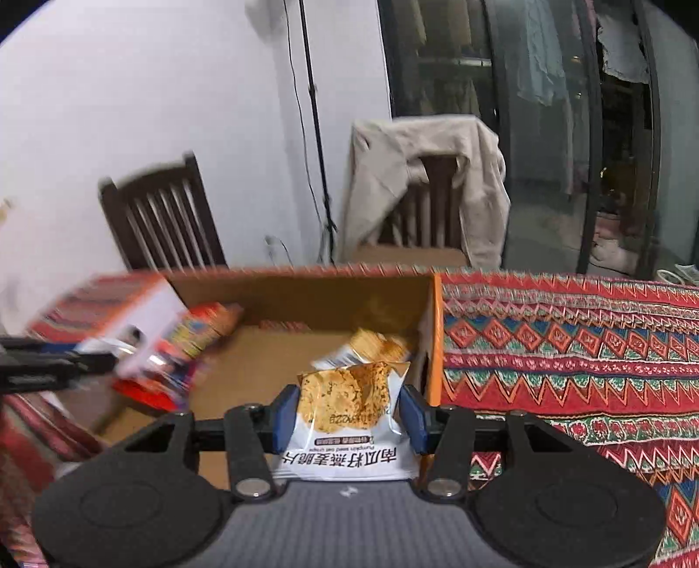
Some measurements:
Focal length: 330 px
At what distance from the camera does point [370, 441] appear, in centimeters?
Depth: 11.6 cm.
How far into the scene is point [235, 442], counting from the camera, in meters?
Approximately 0.074 m.
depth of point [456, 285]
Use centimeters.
Looks like 39.6 cm.
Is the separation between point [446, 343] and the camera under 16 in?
yes
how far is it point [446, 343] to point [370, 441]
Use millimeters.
Estimated: 208 mm.
